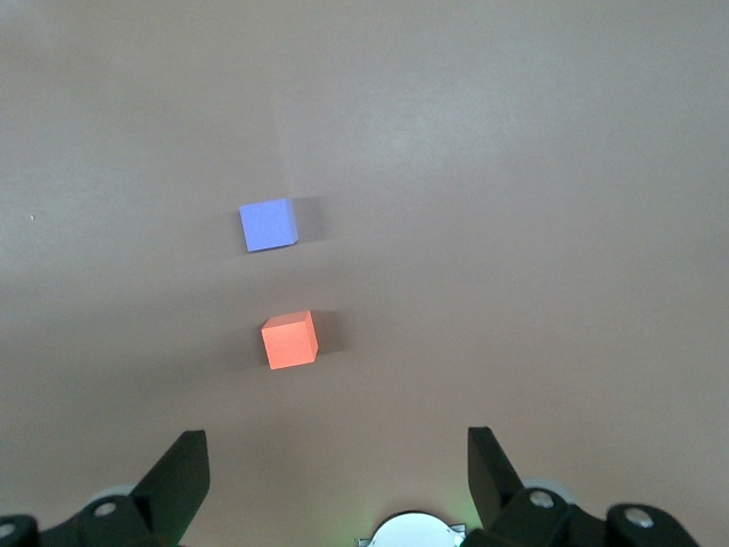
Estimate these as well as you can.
Query: What's the depth of the spot at 453,275 in this frame in millimeters? A rough figure will do. Just the number.
Result: 650
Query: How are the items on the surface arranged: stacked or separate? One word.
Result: Separate
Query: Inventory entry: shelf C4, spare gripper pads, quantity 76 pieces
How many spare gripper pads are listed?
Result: 76 pieces
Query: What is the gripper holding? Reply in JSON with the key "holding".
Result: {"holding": null}
Query: How far apart, point to point, are the orange block at 287,340 and the spot at 289,318 in millimeters? A rough figure will do. Just the number.
Result: 39
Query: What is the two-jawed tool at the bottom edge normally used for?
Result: Gripping and moving objects
Query: Depth reading at the orange block at 287,340 in millimeters? A rough figure will do. Just the number.
Result: 607
